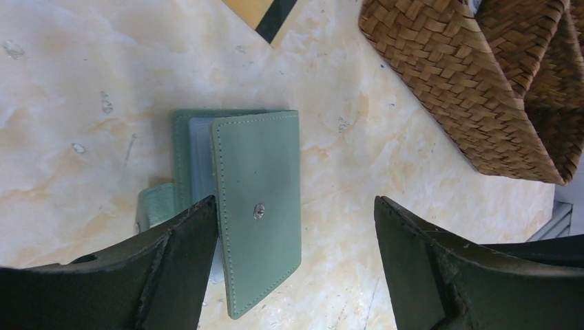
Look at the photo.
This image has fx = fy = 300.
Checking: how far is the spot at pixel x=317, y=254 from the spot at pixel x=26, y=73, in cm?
My estimate is 20.8 cm.
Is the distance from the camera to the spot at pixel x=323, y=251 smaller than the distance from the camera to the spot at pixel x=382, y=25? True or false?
false
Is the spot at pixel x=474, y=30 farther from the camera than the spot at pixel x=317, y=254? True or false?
false
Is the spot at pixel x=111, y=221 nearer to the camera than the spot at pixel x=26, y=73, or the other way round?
The spot at pixel x=26, y=73 is the nearer one.
